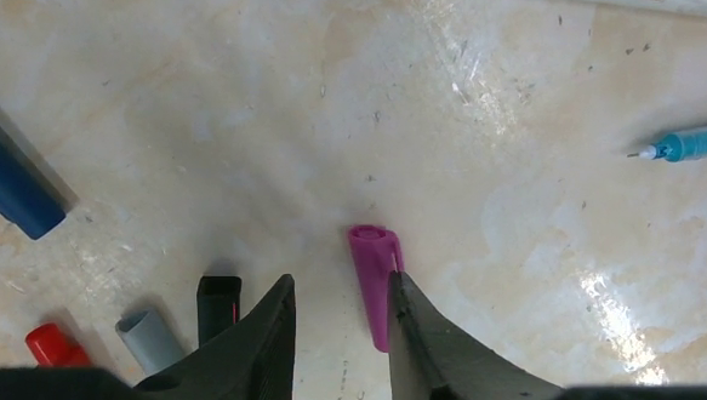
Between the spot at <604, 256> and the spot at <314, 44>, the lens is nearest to the spot at <314, 44>.
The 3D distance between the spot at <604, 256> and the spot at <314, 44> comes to twelve centimetres.
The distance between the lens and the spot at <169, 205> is fifteen centimetres.
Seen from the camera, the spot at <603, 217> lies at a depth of seventeen centimetres.
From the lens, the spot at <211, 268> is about sixteen centimetres away.
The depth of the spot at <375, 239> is sixteen centimetres.
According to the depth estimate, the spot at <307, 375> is seventeen centimetres from the camera.
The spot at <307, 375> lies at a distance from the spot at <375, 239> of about five centimetres.
